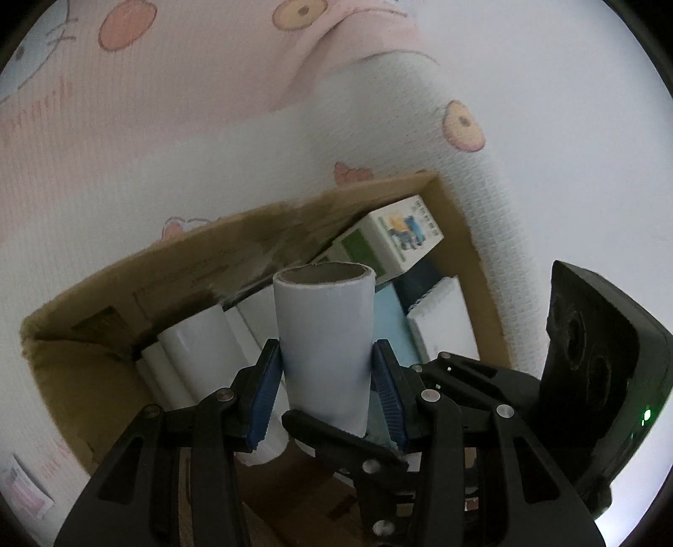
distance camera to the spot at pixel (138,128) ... 20.7 cm
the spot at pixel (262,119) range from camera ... 31.0 cm
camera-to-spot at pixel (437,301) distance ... 21.6 cm
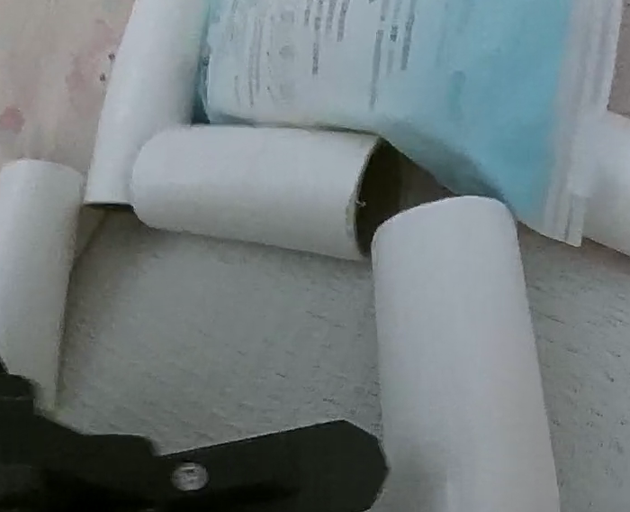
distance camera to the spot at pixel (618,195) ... 12.7 cm
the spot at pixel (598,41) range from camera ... 11.5 cm
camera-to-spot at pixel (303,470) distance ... 10.6 cm
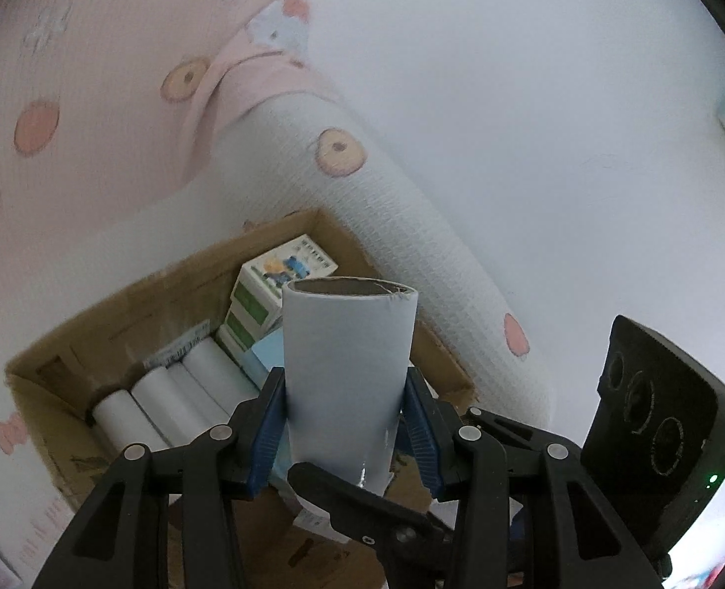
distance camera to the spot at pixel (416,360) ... 29.7 cm
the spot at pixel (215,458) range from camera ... 6.4 cm
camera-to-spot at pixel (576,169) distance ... 26.6 cm
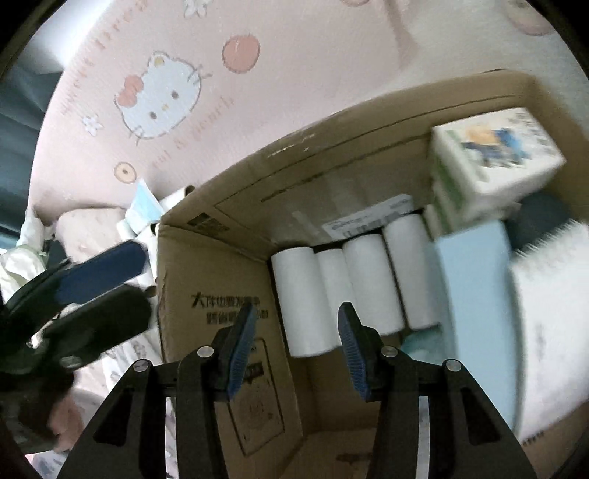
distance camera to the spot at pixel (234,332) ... 8.3 cm
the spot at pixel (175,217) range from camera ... 15.9 cm
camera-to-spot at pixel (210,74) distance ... 28.6 cm
